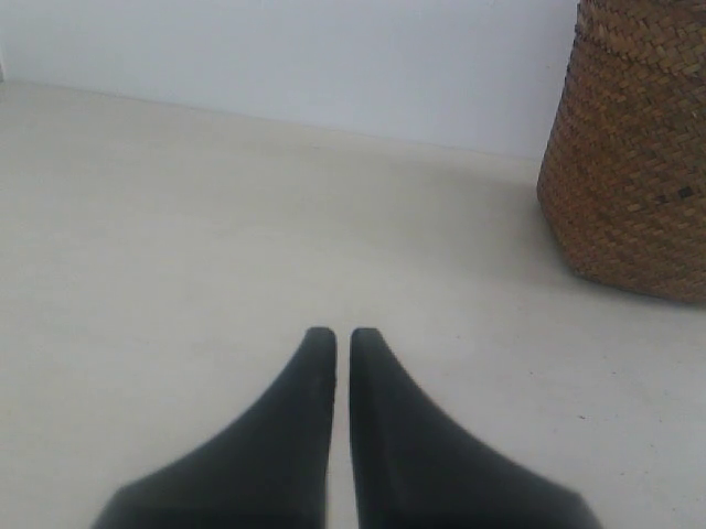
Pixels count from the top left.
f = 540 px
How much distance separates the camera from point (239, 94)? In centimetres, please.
65.3 centimeters.

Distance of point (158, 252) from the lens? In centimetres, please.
42.8 centimeters.

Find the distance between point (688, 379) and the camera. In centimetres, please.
37.9 centimeters.

